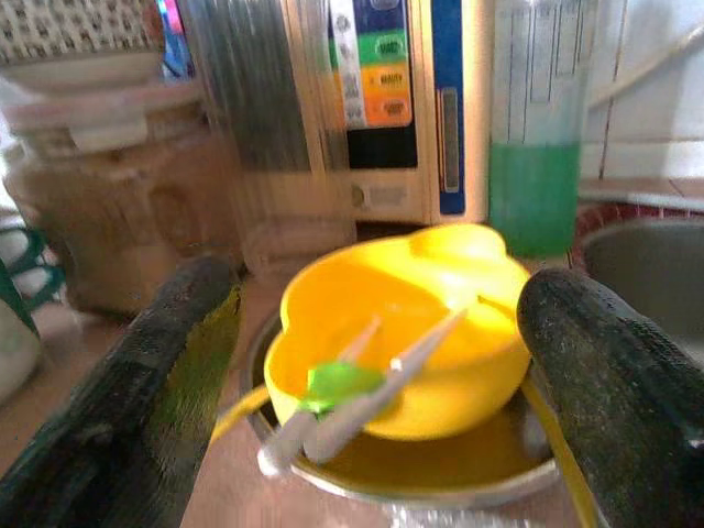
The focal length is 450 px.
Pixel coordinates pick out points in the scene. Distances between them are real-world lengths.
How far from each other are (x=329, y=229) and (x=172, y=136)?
0.397ft

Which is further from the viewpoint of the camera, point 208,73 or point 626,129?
point 626,129

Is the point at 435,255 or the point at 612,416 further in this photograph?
the point at 435,255

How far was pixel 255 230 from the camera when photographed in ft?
1.04

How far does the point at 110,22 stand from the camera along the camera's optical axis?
0.769 ft

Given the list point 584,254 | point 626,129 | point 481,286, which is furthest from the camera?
point 626,129

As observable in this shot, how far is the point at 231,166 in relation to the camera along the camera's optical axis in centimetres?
29.4

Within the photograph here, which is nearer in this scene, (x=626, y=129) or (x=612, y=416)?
(x=612, y=416)

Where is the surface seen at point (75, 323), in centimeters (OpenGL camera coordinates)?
(-19.7, -4.3, -30.9)

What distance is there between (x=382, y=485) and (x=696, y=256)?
36.9cm

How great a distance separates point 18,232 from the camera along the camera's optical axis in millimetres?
254

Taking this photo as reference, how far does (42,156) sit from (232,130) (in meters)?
0.11

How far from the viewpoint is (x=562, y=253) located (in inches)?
12.63

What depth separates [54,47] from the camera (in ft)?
0.74

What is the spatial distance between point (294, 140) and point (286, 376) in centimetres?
18.6

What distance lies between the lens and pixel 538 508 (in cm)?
15.5

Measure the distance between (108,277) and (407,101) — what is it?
0.752ft

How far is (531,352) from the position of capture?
0.322 ft

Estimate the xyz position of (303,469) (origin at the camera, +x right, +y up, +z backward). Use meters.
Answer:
(-0.019, -0.075, -0.160)

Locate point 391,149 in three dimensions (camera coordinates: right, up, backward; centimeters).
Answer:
(2.7, 8.3, -32.1)

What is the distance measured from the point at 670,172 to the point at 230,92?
418 mm

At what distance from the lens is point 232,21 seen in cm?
25.6

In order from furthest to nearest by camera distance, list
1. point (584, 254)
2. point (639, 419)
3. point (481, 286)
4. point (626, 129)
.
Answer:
point (626, 129), point (584, 254), point (481, 286), point (639, 419)
